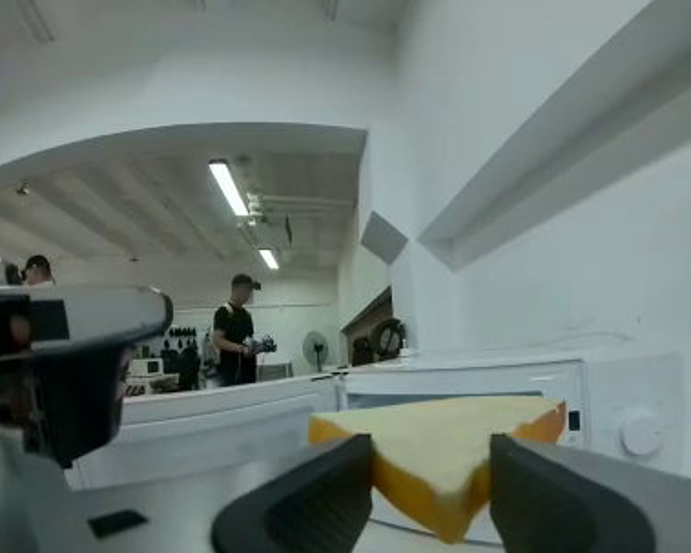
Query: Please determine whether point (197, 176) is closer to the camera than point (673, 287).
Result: No.
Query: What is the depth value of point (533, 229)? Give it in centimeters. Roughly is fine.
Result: 62 cm.
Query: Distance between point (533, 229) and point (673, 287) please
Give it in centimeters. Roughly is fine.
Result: 40 cm.
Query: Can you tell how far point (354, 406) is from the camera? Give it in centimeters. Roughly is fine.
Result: 40 cm.
